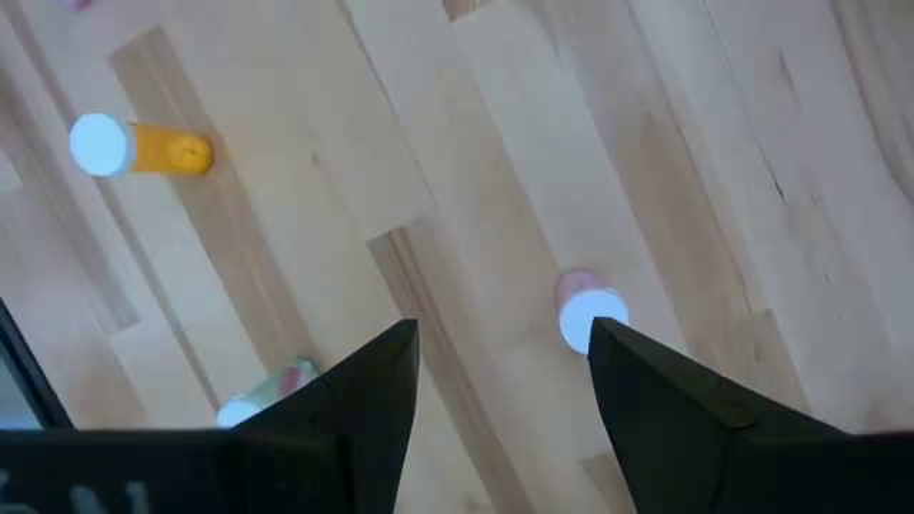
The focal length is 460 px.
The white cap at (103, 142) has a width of 2.7 centimetres.
